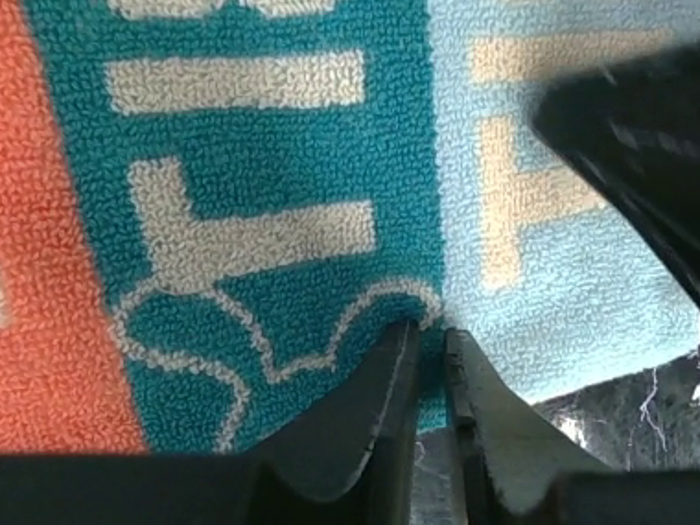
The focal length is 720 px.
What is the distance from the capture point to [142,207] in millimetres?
119

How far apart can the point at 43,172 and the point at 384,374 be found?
0.195ft

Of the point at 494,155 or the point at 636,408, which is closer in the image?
the point at 494,155

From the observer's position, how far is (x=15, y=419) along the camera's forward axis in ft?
0.40

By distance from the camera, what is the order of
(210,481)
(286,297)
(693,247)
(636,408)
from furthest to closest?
1. (636,408)
2. (286,297)
3. (693,247)
4. (210,481)

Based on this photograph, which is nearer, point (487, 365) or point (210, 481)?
point (210, 481)

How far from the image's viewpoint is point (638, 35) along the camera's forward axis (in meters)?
0.14

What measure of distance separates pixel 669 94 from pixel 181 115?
0.253 feet

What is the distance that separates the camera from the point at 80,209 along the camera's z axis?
0.12m

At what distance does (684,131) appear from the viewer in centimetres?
10.7

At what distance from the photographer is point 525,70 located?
0.436 feet

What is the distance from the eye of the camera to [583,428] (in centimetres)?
18.8

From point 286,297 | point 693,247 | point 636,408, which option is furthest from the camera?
point 636,408

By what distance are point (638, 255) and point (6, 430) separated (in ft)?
0.41

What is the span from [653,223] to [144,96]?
8.4 cm

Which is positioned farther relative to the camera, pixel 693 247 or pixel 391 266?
pixel 391 266

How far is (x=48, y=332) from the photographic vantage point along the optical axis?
119mm

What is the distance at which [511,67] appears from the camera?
0.13 meters

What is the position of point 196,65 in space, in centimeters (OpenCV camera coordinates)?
(-2.3, -3.1, 11.5)

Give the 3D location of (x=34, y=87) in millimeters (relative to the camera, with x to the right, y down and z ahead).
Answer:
(-45, -25, 109)

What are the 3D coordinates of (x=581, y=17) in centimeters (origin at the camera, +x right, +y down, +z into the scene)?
(4.4, -4.7, 13.3)

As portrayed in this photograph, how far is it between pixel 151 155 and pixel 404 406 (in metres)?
0.06

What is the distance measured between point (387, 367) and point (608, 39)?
3.10 inches
